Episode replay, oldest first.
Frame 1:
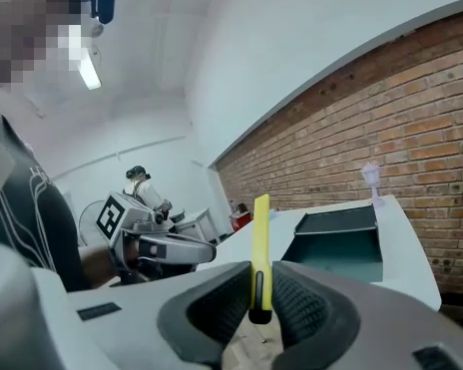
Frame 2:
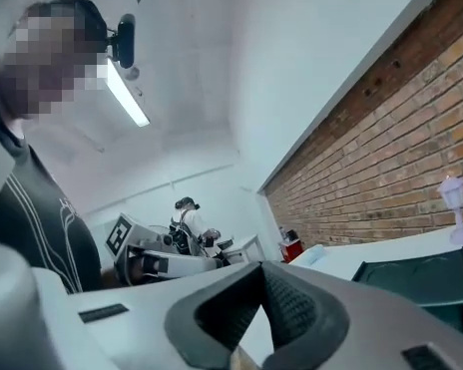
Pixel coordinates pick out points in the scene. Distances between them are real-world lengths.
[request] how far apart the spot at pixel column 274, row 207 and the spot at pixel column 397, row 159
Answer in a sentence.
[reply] Between the spot at pixel column 274, row 207 and the spot at pixel column 397, row 159, the distance is 189.9 cm.
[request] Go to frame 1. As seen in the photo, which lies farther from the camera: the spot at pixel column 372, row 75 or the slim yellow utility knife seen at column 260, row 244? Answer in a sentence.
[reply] Of the spot at pixel column 372, row 75 and the slim yellow utility knife seen at column 260, row 244, the camera is farther from the spot at pixel column 372, row 75.
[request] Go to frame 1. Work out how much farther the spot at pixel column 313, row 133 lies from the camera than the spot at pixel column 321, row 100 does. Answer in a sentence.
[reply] The spot at pixel column 313, row 133 is farther from the camera than the spot at pixel column 321, row 100 by 12.6 cm.
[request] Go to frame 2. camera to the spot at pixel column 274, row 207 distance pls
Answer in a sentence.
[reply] Measured from the camera, the spot at pixel column 274, row 207 is 223.1 cm away.
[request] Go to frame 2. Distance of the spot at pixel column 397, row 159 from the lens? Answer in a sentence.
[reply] Seen from the camera, the spot at pixel column 397, row 159 lies at a depth of 39.0 cm.
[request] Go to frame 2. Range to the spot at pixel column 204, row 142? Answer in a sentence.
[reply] The estimated depth of the spot at pixel column 204, row 142 from the camera is 278.2 cm.
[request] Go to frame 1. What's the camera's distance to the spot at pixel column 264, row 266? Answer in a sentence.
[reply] Relative to the camera, the spot at pixel column 264, row 266 sits at a depth of 10.2 cm.
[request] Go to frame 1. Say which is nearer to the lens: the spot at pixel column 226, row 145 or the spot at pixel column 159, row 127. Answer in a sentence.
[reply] Looking at the spot at pixel column 226, row 145 and the spot at pixel column 159, row 127, the camera sits closer to the spot at pixel column 226, row 145.
